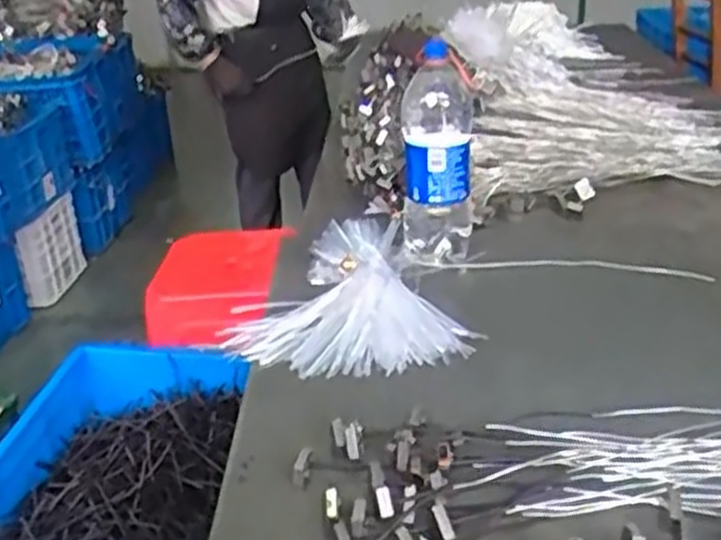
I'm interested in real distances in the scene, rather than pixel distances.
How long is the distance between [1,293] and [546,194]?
183.3 centimetres

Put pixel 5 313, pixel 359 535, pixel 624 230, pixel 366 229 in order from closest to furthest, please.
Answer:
pixel 359 535 → pixel 366 229 → pixel 624 230 → pixel 5 313

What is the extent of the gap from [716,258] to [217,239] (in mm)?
918

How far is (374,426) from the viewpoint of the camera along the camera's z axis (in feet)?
2.999

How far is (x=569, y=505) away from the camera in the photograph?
0.797 meters

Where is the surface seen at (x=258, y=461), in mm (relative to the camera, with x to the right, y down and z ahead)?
(-108, 204, 894)

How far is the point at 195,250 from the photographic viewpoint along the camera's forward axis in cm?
165.5

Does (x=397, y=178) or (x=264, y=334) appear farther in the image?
(x=397, y=178)

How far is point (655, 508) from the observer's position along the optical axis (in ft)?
2.549

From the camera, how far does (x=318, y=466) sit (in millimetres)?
864

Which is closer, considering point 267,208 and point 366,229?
point 366,229

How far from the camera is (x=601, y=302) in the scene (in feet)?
4.103

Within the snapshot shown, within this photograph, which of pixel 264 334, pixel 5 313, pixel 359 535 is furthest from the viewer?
pixel 5 313

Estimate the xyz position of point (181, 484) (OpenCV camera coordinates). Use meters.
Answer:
(-0.265, 0.317, 1.251)

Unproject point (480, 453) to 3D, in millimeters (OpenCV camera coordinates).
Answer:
(124, 189, 859)

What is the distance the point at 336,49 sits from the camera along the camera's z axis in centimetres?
252.5

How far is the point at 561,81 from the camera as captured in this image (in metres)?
2.123

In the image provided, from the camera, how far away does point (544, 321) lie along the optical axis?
120.3cm

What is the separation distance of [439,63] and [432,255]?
0.312 meters

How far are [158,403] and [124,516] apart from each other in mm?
266

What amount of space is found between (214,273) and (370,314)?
580mm

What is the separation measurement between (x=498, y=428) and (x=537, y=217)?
0.684 metres
